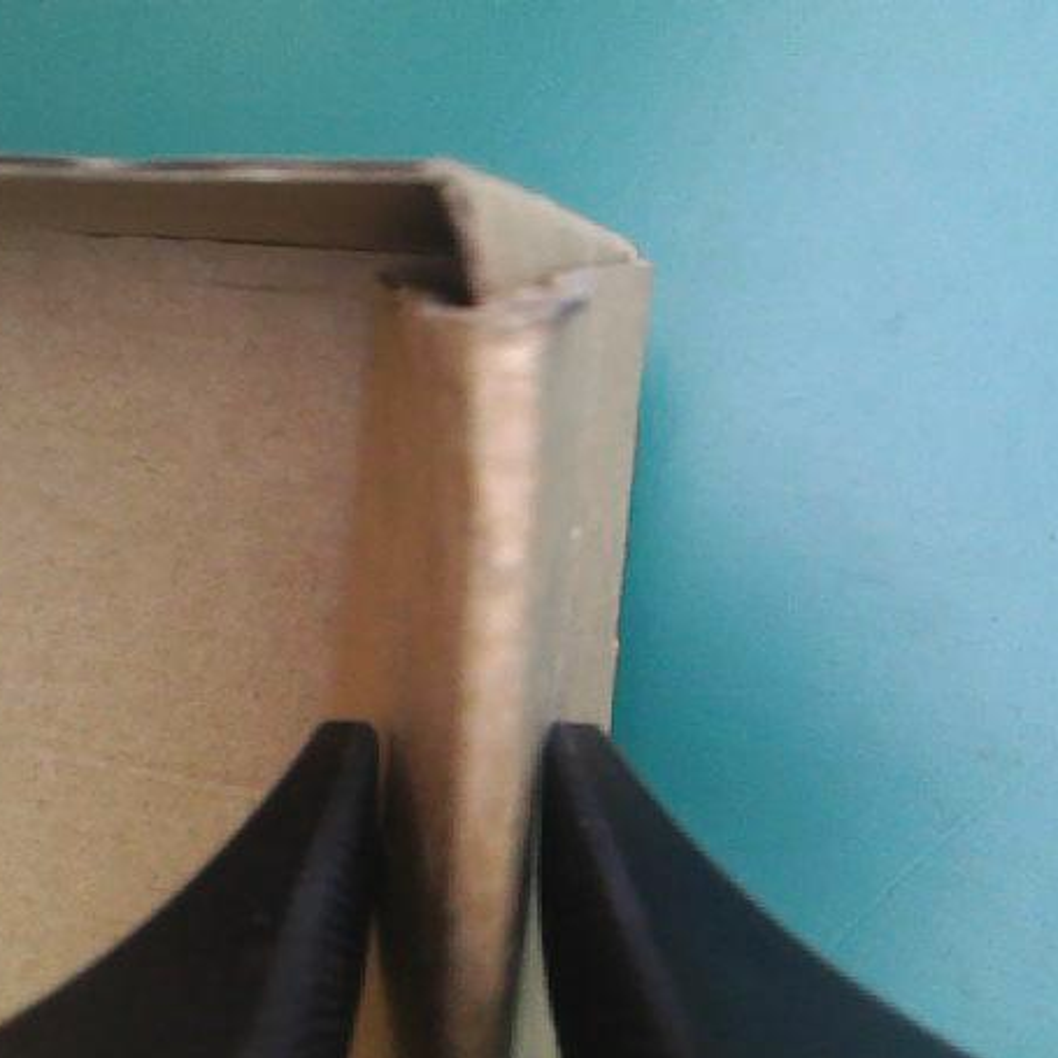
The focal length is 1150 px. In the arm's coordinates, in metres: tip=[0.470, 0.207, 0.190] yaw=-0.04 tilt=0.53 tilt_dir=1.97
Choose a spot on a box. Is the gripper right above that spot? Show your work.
Box: pixel (119, 475)
Spot straight below the gripper: (458, 806)
Offset right in the image ≈ -0.078 m
Offset up in the image ≈ 0.046 m
Image right, in the arm's axes = (cos(yaw), sin(yaw)) = (cos(-0.04), sin(-0.04)) = (0.999, -0.040)
Image up, in the arm's axes = (-sin(yaw), cos(yaw)) = (0.040, 0.999)
Move = offset right · image right + offset up · image up = -0.078 · (0.999, -0.040) + 0.046 · (0.040, 0.999) = (-0.076, 0.049) m
New position = tip + move = (0.470, 0.207) + (-0.076, 0.049) = (0.394, 0.256) m
Distance to move = √((-0.076)² + 0.049²) = 0.090 m
Lined up (within 0.02 m)? 0.090 ≥ 0.02, so no
